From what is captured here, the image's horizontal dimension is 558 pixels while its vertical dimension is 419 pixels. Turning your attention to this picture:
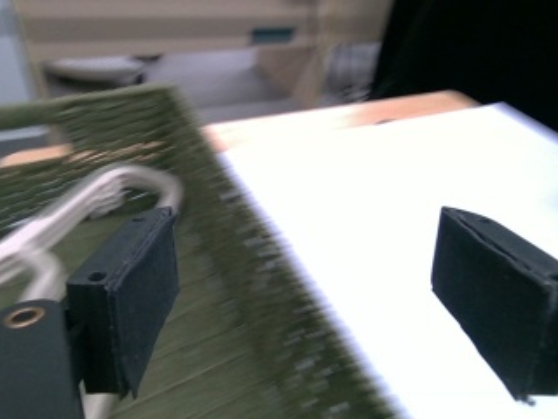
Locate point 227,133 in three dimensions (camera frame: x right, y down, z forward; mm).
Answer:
(-73, -107, 532)

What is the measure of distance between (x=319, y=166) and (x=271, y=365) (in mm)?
279

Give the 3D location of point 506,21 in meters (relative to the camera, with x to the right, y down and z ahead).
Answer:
(0.675, -0.558, 1.141)

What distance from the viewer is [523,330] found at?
73 millimetres

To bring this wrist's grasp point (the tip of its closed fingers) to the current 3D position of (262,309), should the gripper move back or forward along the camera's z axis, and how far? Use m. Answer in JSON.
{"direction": "forward", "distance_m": 0.120}

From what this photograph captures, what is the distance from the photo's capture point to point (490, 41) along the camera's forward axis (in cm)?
120.4

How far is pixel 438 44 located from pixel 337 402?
5.035 feet

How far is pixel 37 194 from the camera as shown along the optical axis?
30.4 cm

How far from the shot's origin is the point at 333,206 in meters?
0.416

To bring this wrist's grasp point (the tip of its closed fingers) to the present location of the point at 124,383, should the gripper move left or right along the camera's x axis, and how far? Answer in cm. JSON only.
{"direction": "left", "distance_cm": 3.4}

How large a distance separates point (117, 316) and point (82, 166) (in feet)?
0.935

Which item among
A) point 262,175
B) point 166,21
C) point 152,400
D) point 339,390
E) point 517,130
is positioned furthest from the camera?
point 166,21

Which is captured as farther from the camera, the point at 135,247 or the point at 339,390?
the point at 339,390

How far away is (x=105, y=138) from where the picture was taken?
30.6 centimetres

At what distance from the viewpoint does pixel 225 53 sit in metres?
2.287

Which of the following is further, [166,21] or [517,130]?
[166,21]

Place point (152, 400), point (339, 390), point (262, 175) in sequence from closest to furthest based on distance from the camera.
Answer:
point (339, 390) < point (152, 400) < point (262, 175)

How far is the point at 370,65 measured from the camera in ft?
6.933

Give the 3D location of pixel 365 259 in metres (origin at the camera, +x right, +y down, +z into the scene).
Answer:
(0.082, 0.048, 0.365)

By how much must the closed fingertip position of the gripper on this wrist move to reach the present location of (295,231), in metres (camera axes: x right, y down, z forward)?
(0.010, 0.014, 0.265)

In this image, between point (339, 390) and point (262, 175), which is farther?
point (262, 175)

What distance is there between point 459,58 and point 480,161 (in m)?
0.985

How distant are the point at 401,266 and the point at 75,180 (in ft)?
1.002

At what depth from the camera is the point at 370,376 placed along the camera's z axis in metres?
0.155

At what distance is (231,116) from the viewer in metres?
1.748

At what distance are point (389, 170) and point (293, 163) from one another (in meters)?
0.126

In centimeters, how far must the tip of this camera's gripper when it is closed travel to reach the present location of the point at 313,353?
9.6
